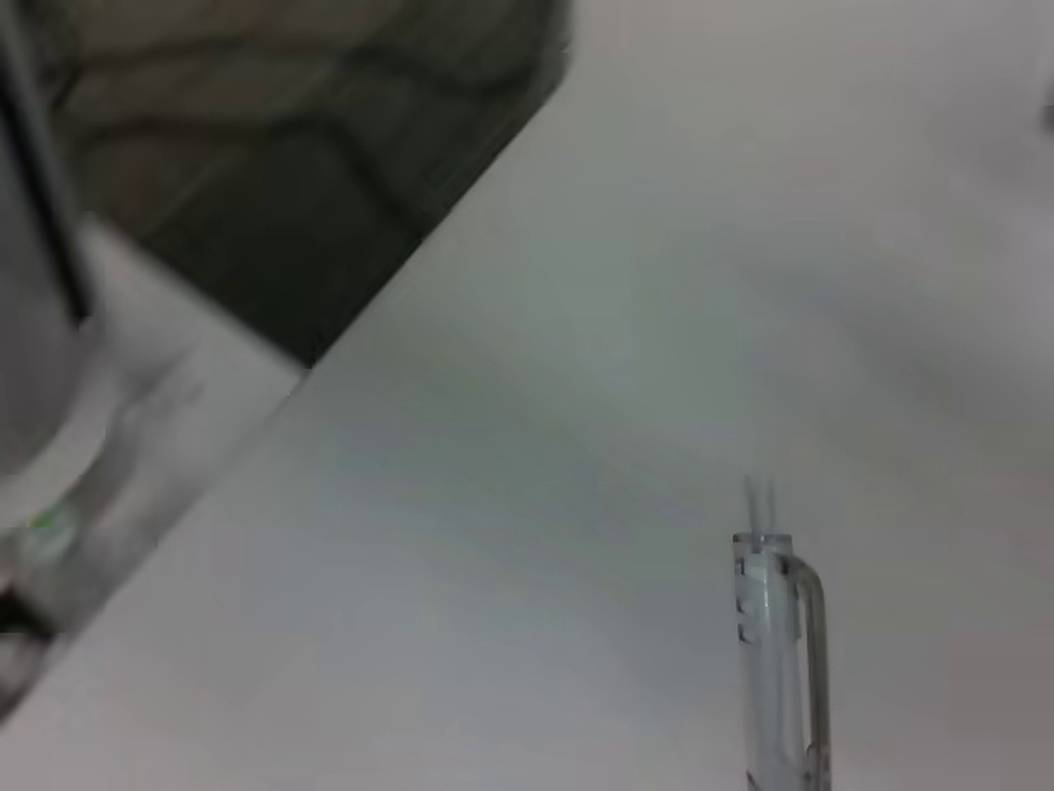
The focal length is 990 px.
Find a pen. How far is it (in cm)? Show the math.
Pixel: (774, 659)
Endpoints: (739, 638), (826, 633)
Size in pixels = √((826 − 739)² + (638 − 633)²) = 87 px
Physical size ≈ 2.8 cm
Distance = focal length × physical size / size in pixels = 990 × 2.8 / 87 = 31.9 cm
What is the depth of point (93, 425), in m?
0.697
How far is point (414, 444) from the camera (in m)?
0.314
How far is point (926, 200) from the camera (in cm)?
39.9
